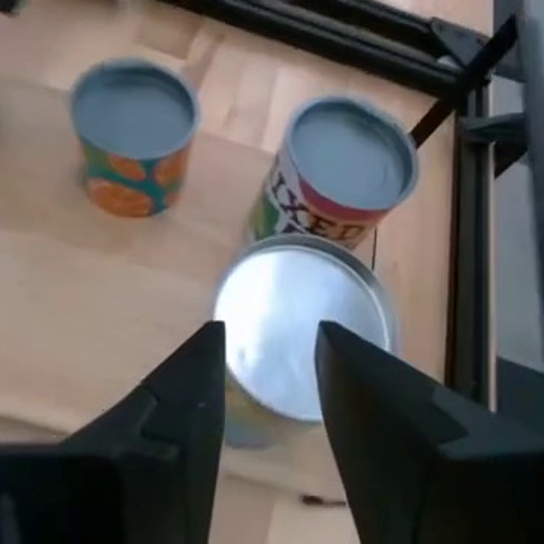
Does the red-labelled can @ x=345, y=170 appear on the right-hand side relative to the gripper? Yes.
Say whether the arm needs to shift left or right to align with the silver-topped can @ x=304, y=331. right
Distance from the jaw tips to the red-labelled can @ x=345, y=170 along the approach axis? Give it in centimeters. 13
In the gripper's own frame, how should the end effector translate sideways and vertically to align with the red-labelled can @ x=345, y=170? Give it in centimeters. right 4 and up 2
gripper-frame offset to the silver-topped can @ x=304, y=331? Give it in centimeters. right 2, down 2 and forward 5
